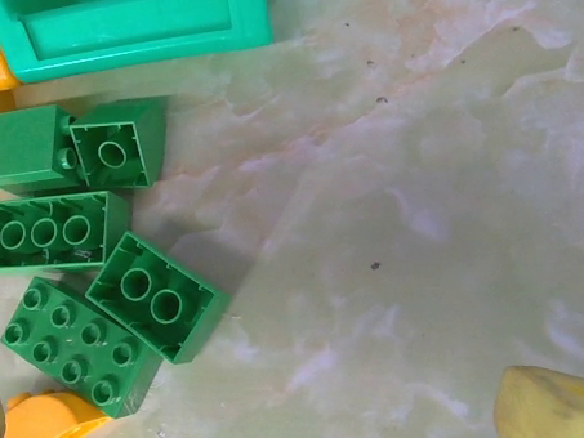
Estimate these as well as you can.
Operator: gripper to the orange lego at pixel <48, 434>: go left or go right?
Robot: Left.
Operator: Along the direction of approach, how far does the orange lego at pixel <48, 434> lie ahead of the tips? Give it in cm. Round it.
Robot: 6 cm.
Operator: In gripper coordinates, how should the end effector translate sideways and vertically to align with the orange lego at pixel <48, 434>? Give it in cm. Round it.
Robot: Left by 7 cm / down by 8 cm.
